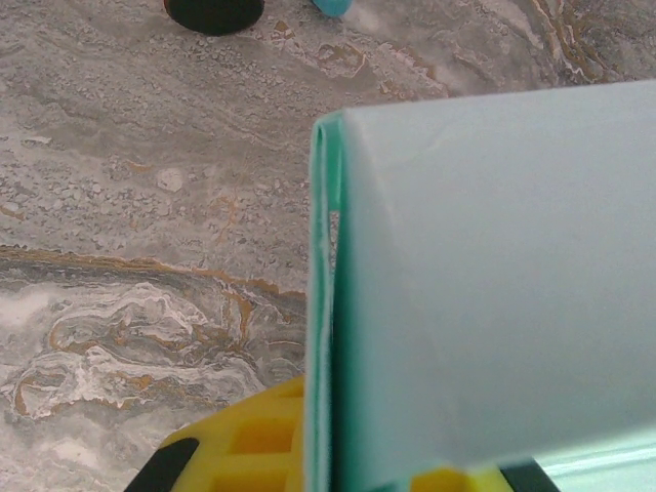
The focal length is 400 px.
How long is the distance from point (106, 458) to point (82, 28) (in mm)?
178

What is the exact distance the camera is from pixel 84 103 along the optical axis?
166 millimetres

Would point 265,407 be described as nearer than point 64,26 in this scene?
Yes

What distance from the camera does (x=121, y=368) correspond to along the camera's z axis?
163 millimetres

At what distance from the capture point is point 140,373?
0.164 meters

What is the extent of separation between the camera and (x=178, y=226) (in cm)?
17.0

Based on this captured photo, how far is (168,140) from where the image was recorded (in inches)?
6.73

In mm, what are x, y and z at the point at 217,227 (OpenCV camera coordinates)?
(-49, -8, 172)

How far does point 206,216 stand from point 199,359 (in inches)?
2.37

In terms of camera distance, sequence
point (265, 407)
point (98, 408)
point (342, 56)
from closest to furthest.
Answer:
point (265, 407) < point (98, 408) < point (342, 56)

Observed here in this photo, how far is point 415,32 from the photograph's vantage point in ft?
0.635

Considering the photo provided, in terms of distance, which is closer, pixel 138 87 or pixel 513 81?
pixel 138 87

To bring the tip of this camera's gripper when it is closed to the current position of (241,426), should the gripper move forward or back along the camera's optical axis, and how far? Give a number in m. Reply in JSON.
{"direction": "back", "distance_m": 0.026}

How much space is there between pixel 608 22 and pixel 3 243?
0.307 m

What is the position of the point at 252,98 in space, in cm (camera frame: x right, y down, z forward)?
(-3.6, -6.6, 17.8)

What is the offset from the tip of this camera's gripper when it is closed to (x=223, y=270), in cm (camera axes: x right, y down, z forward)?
(-4.8, -2.5, 7.9)

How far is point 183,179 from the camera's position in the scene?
171 mm

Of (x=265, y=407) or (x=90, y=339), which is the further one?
(x=90, y=339)

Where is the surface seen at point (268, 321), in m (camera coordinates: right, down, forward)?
(-0.028, 0.032, 0.174)

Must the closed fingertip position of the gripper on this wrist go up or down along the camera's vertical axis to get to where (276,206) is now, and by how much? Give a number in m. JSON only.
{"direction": "up", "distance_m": 0.053}

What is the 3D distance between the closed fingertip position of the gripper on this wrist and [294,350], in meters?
0.084

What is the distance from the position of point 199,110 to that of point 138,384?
4.66 inches

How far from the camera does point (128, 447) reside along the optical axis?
0.161 metres

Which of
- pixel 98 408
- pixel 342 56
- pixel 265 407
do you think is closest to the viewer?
pixel 265 407

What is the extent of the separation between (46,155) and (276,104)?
9.7 cm

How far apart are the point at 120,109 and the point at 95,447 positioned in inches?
5.46

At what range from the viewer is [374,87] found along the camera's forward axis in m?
0.188
